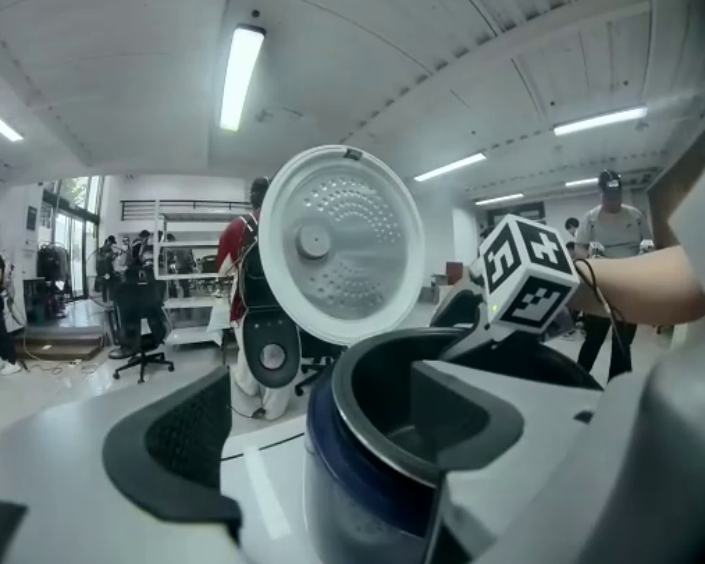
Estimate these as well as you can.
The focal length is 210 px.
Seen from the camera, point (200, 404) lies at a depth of 6 cm.
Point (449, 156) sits 327 cm from the camera.
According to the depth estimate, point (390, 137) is 265 cm from the camera.
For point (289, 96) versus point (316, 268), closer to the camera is point (316, 268).
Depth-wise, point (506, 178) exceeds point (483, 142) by 142 cm.
